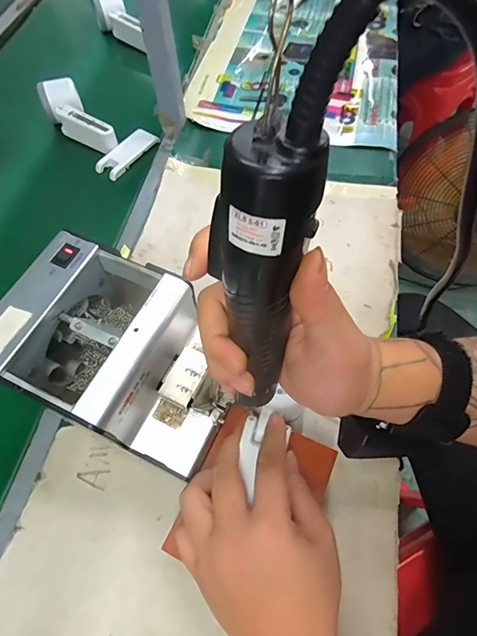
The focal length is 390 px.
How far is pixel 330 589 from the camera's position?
0.26 metres

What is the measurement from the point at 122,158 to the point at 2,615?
558 mm

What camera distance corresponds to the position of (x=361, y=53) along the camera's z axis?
70.9 cm

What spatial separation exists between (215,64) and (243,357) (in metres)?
0.69

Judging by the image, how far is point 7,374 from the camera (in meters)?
0.27

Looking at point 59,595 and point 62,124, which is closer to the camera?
point 59,595

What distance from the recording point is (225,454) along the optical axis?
0.31 meters

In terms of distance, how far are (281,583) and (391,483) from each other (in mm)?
159

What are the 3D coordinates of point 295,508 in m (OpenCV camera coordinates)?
(0.042, 0.139, 0.287)

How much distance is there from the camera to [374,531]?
0.34 m

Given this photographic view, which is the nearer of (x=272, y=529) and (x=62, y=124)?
(x=272, y=529)

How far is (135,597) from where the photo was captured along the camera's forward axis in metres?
0.33

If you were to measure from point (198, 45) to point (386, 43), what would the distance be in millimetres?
359

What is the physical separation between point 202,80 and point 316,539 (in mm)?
719

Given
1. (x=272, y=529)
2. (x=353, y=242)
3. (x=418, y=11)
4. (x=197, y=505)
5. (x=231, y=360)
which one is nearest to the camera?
(x=231, y=360)

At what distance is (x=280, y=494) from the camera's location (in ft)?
0.89

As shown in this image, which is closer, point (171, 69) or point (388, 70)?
point (171, 69)

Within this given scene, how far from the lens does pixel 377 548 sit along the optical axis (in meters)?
0.33

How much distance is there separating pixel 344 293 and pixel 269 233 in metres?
0.34

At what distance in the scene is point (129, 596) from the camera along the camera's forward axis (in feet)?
1.08

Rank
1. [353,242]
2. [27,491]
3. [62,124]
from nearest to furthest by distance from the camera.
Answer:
[27,491], [353,242], [62,124]

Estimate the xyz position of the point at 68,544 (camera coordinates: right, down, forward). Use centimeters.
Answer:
(-15.0, 20.0, 34.5)

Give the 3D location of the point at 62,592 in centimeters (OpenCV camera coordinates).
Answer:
(-14.8, 23.1, 33.0)
